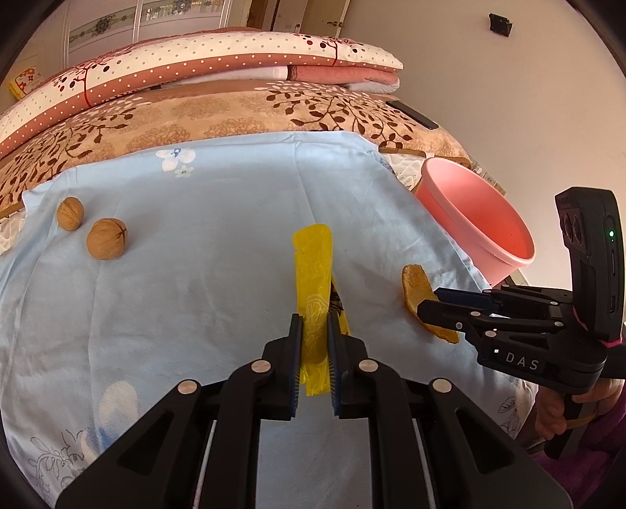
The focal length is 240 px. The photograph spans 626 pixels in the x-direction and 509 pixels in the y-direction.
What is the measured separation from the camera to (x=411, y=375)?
149 mm

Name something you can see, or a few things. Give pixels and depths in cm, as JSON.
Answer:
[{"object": "yellow wrapper", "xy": [315, 289], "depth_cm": 12.1}, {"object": "blue sheet", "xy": [219, 203], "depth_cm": 21.2}]

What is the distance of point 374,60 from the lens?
483 mm

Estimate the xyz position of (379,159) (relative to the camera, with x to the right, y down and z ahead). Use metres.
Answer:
(0.099, -0.148, 0.334)

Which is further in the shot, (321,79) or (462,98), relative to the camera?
(462,98)

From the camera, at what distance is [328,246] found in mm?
134

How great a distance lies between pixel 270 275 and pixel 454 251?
192mm

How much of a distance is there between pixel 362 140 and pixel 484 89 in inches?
52.40

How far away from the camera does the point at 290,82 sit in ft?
1.58

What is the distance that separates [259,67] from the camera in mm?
434

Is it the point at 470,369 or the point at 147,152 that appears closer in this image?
the point at 470,369

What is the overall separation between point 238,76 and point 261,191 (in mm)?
433

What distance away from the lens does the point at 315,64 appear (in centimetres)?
46.9

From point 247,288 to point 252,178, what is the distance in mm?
134

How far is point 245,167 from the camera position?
252 millimetres

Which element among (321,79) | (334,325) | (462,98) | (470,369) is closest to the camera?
(334,325)

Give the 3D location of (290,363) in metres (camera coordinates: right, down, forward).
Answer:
(-0.008, 0.037, 0.080)

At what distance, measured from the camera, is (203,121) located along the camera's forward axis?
30.1cm
